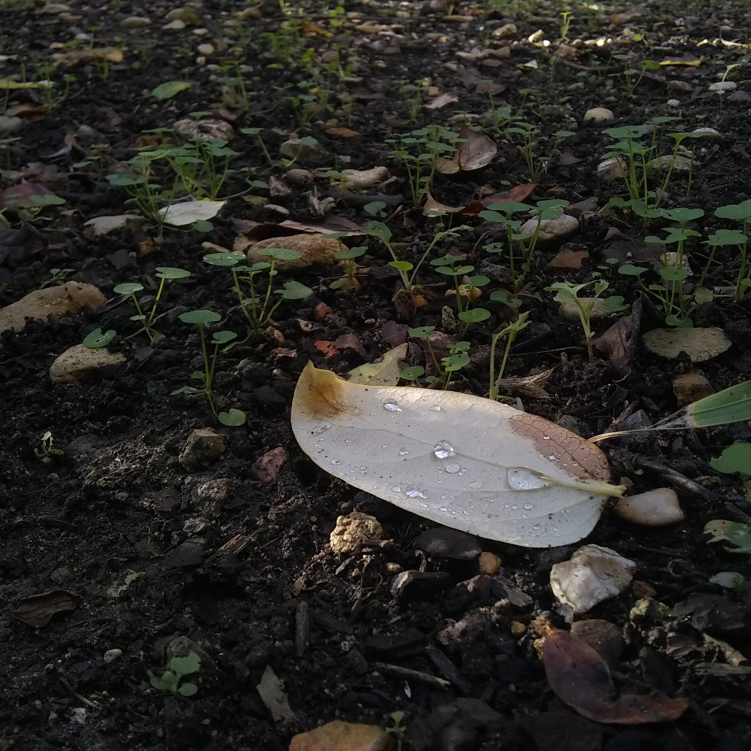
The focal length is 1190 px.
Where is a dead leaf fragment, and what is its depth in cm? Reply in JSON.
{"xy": [598, 685], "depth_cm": 27.1}
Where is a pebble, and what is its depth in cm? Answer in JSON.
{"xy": [82, 363], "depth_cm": 38.0}
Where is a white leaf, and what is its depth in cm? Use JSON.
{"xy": [455, 460], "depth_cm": 31.6}
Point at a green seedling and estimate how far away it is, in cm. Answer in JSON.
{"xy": [210, 360], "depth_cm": 37.9}
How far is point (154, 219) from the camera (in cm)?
46.0
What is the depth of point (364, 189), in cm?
47.6
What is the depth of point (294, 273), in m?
0.422
